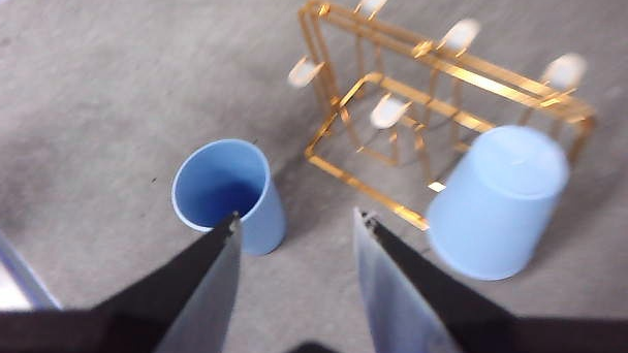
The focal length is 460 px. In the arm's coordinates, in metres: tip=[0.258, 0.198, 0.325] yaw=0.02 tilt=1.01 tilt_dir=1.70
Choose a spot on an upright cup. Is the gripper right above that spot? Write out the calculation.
Upright cup: pixel (224, 194)
Spot straight below the gripper: below the picture
Gap right in the picture ≈ -0.119 m
Gap up in the picture ≈ 0.157 m
Picture right, in the arm's axes = (cos(yaw), sin(yaw)) = (cos(0.02), sin(0.02)) = (1.000, 0.020)
Picture up, in the arm's axes = (-sin(yaw), cos(yaw)) = (-0.020, 1.000)
Move = gap right · picture right + gap up · picture up = -0.119 · (1.000, 0.020) + 0.157 · (-0.020, 1.000) = (-0.122, 0.155) m
Goal = tip + move = (0.258, 0.198) + (-0.122, 0.155) = (0.136, 0.353) m
Length of the move = √((-0.122)² + 0.155²) = 0.197 m
Lined up (within 0.02 m)? 0.197 ≥ 0.02, so no
